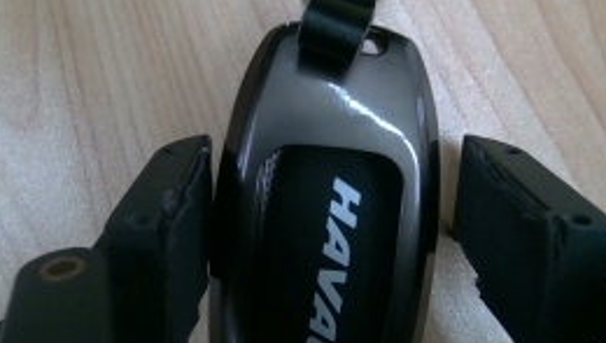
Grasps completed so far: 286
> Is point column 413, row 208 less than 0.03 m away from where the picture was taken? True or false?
false
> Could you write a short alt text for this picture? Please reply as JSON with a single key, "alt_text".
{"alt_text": "A glossy dark key fob with a strap lies on a wood-grain surface between two black gripper fingers."}
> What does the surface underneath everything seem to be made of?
Wood, or a wood-look laminate
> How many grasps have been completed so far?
286 grasps
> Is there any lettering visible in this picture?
Yes, there is.
